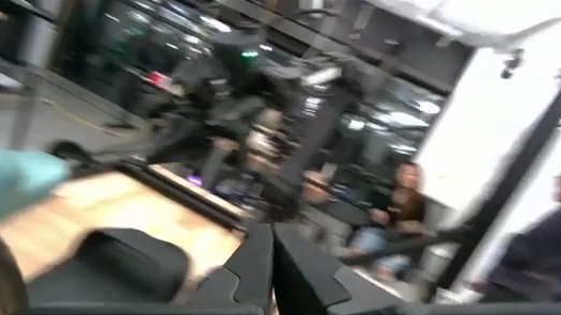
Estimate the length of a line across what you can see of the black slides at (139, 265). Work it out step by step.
Real size ≈ 12.4 cm
Opposite edges: (54, 267), (189, 264)
Size in the image = √((189 - 54)² + (267 - 264)²) = 135 px
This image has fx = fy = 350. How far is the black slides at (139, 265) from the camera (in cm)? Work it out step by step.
Distance from the camera = focal length · real size / size in the image = 350 · 12.4 / 135 = 32.1 cm
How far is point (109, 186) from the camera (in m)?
0.705
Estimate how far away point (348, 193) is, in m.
2.499
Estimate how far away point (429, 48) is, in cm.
423.2
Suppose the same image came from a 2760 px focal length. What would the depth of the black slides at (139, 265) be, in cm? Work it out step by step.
Distance from the camera = focal length · real size / size in the image = 2760 · 12.4 / 135 = 253.5 cm
